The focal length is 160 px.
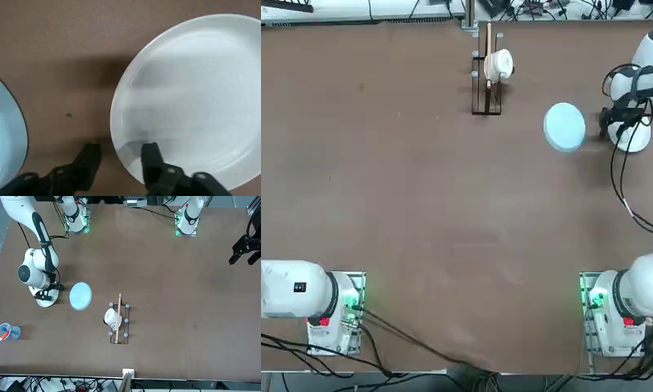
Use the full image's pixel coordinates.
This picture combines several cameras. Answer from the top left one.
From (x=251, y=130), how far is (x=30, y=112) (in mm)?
239

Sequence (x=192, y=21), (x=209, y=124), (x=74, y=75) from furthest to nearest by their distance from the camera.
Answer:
(x=209, y=124)
(x=74, y=75)
(x=192, y=21)

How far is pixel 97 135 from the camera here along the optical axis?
0.170 meters

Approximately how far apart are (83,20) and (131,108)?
0.091 meters

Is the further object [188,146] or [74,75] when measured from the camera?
[188,146]

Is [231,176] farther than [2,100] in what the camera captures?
Yes

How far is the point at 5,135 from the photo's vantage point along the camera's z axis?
5.73 inches

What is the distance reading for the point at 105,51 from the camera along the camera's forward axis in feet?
0.476

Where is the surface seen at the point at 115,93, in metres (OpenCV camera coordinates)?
(-0.015, -0.006, 0.146)

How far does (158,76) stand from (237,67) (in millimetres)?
80

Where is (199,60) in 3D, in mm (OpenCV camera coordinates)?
(65, -37, 151)

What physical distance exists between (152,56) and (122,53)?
1.09 inches

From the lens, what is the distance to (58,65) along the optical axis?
0.147 metres

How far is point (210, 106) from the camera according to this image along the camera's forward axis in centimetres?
16.6

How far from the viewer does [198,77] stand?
0.156m

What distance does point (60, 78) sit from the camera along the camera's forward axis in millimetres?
150

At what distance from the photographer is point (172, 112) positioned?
0.165m
